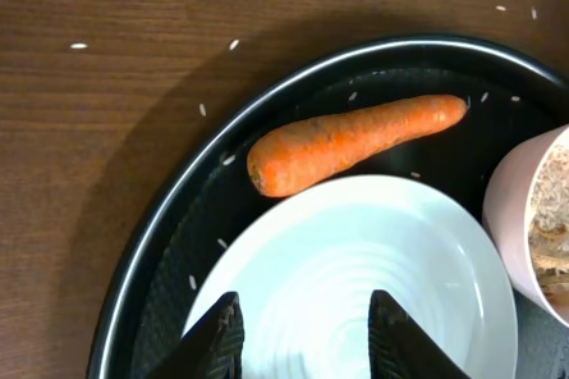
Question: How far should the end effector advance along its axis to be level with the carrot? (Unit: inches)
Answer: 4.4

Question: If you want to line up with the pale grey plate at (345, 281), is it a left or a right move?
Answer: right

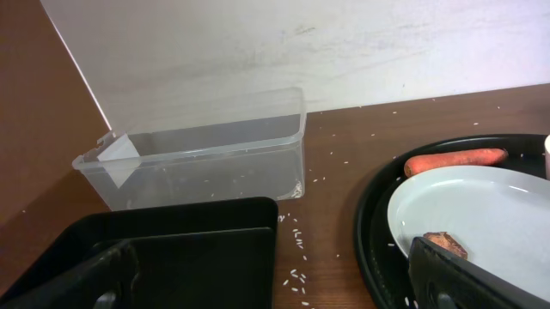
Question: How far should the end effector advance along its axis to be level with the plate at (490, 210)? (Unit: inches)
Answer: 6.5

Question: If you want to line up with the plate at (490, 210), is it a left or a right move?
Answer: right

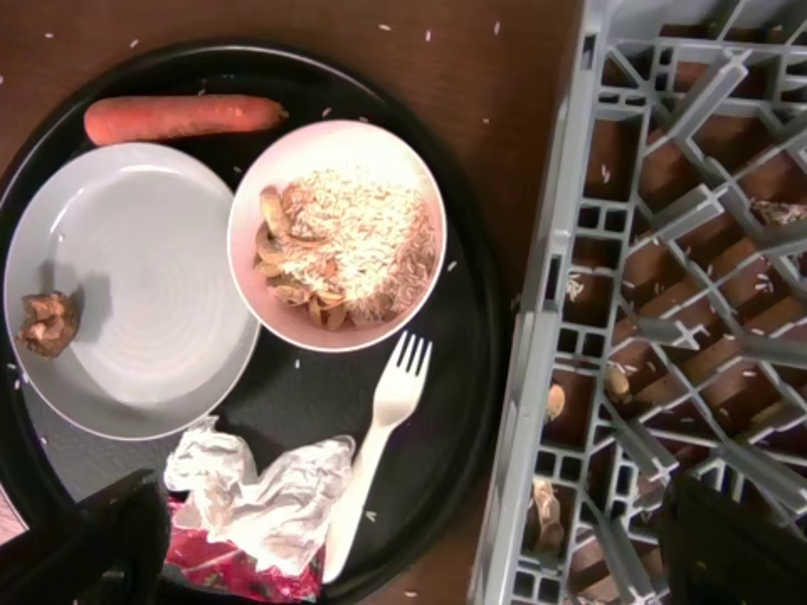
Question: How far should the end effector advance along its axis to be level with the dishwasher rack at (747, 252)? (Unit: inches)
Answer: 7.8

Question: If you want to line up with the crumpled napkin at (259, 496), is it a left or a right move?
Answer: left

